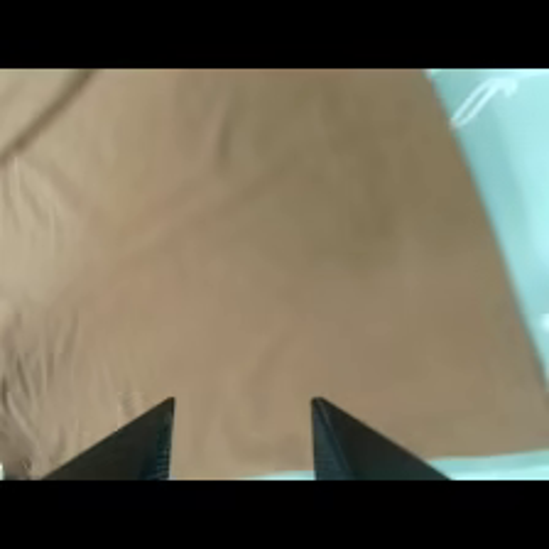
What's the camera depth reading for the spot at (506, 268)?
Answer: ~0.230 metres
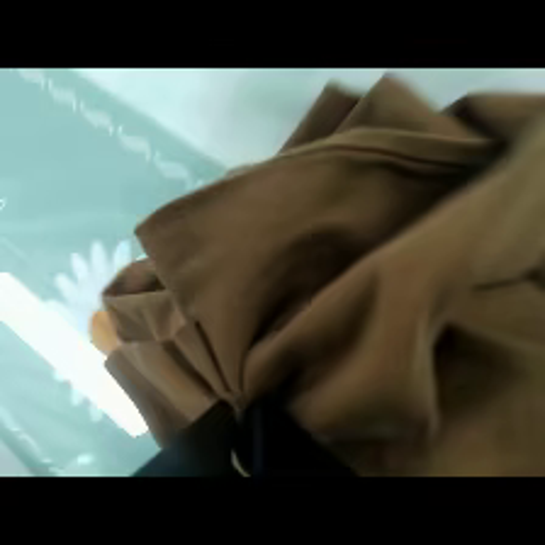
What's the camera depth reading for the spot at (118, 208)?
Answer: ~0.373 metres
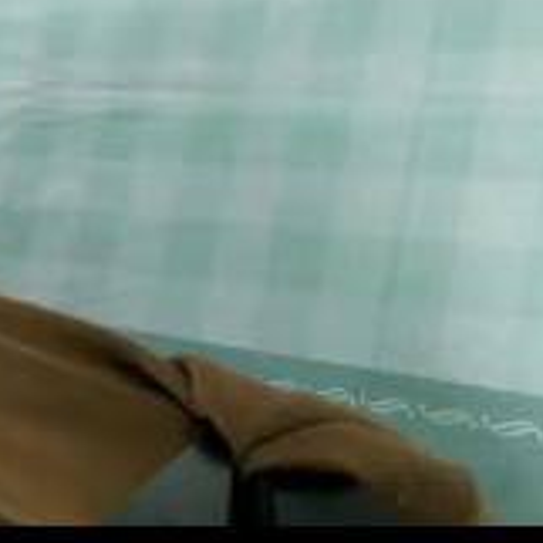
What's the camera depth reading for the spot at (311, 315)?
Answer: ~0.480 metres
